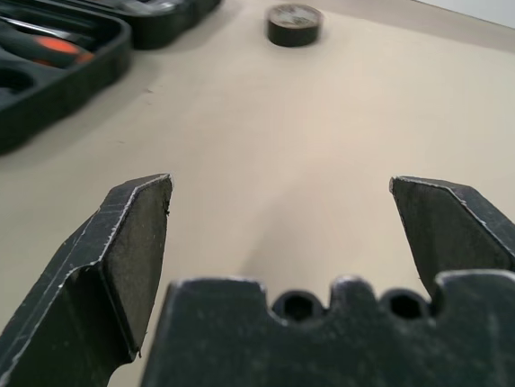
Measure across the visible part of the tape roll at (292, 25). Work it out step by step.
Physical size ~ 4.8 cm
Edge pixels: (266, 25), (322, 25)
Size in the image = 322 - 266 = 56 px
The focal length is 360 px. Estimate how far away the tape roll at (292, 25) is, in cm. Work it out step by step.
Depth = focal length * physical size / size in the image = 360 * 4.8 / 56 = 30.9 cm
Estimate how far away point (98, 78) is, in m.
0.221
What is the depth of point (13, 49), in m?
0.222
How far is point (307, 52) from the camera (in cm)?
28.8
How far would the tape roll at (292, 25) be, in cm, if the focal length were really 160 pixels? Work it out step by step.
Depth = focal length * physical size / size in the image = 160 * 4.8 / 56 = 13.7 cm
